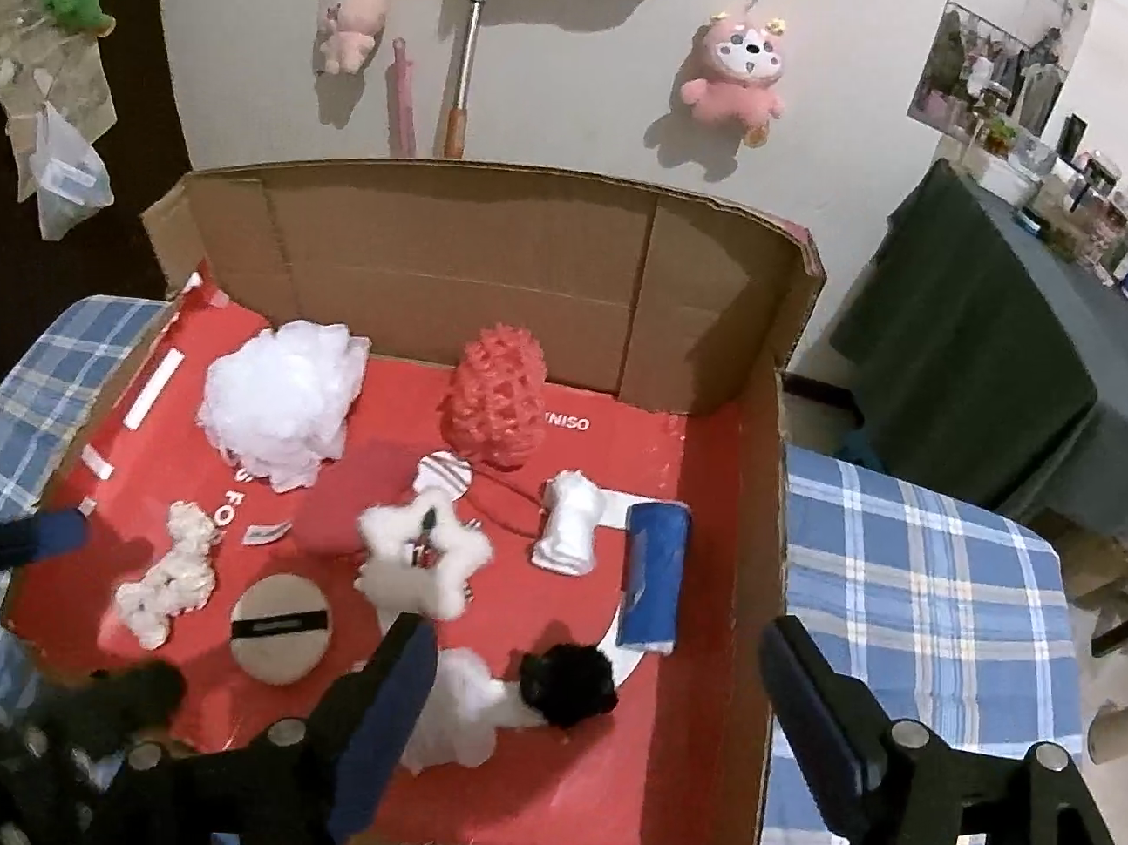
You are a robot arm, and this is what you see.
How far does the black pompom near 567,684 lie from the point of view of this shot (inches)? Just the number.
7.9
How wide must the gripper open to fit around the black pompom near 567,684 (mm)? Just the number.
37
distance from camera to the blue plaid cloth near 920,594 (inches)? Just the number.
10.7
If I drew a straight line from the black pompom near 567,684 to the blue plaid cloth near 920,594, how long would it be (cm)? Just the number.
21.7
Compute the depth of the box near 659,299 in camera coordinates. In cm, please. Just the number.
25.5
